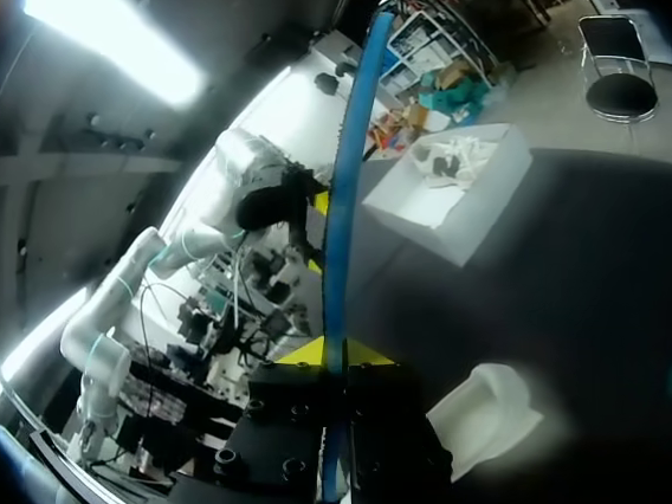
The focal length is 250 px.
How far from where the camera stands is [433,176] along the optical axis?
1.959ft

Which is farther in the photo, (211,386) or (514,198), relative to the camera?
(211,386)

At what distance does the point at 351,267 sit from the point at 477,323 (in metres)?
0.468

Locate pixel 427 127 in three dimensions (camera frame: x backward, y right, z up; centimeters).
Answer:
(-286.1, 121.3, 165.0)

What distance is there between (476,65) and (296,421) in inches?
139.63

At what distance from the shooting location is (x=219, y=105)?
3.710 meters

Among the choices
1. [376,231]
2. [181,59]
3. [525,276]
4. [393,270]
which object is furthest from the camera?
[181,59]

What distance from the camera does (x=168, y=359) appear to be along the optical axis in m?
3.326

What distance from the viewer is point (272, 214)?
0.345 metres

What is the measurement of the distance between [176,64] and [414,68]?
3346mm

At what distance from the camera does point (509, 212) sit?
0.370 metres

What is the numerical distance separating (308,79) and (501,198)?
4946mm

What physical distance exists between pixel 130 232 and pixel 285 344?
14.052 feet

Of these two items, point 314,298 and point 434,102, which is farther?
point 434,102

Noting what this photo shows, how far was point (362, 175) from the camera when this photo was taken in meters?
1.344

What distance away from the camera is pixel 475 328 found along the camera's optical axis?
12.17 inches

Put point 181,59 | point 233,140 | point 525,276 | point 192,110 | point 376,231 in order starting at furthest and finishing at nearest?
point 192,110
point 181,59
point 376,231
point 233,140
point 525,276

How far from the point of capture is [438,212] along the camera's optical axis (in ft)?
1.819

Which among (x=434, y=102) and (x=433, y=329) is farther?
(x=434, y=102)

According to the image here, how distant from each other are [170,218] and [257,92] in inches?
115.37

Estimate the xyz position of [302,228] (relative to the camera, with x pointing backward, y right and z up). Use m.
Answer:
(-0.376, -0.051, 0.035)

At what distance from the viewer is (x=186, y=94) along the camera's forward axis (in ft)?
9.267

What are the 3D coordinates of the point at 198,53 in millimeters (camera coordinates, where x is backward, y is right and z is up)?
(-2382, -2056, 2905)
